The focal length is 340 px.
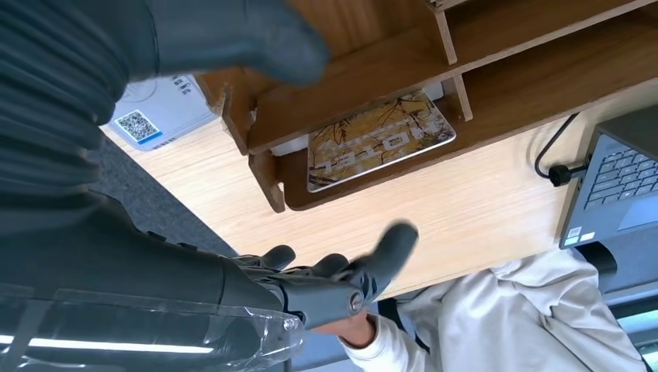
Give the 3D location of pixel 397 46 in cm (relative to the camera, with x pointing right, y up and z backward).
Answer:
(3.6, 7.5, -17.3)

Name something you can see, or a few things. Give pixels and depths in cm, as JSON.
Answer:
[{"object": "patterned room key card", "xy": [378, 139], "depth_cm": 13.1}]

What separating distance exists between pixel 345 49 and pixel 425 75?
60 millimetres

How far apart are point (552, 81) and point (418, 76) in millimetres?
66

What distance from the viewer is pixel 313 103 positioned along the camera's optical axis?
0.165 m

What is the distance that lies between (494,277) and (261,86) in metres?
0.616

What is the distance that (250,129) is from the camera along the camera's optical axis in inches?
6.64

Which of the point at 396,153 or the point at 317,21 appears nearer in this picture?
the point at 396,153

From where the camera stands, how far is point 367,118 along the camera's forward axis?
5.73 inches

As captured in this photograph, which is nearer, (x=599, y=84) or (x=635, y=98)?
(x=599, y=84)

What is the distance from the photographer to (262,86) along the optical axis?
190 mm

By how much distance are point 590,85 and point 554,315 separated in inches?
24.44

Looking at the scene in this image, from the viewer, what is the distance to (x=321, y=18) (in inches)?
6.97

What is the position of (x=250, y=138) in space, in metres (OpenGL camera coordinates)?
(-0.038, 0.026, -0.163)

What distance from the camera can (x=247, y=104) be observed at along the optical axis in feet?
0.583

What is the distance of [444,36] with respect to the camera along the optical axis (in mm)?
138

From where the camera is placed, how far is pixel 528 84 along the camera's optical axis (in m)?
0.160
